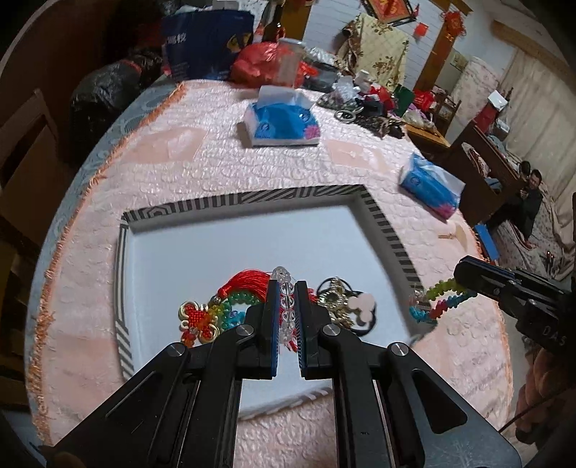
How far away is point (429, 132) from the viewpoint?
1707 mm

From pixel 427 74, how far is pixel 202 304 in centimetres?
379.0

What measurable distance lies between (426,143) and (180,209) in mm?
2234

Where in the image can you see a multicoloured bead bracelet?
(439,298)

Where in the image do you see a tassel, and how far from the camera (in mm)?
(202, 320), 195 mm

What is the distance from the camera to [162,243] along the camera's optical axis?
0.772 ft

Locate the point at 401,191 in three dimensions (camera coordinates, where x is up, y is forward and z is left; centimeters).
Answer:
(8.7, 39.0, -23.2)

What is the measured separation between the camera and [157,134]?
350 millimetres

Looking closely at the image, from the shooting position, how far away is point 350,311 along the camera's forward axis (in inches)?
9.28

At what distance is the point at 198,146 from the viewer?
0.345m

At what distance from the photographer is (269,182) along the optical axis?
1.075 ft

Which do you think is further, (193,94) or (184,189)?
(193,94)

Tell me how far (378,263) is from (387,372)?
0.237 m

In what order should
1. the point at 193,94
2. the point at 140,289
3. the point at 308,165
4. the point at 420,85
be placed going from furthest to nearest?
the point at 420,85, the point at 193,94, the point at 308,165, the point at 140,289

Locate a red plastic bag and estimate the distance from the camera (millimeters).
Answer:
[259,61], 481 millimeters

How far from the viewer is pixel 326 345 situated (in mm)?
75

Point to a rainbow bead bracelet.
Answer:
(234, 306)

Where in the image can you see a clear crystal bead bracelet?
[286, 306]

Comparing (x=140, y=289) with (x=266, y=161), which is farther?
(x=266, y=161)

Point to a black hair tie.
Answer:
(338, 301)

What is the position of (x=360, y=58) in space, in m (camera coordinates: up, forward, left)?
(2.128, 1.915, -0.907)

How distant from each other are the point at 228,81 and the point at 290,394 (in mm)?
742

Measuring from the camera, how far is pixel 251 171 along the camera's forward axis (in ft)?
1.097
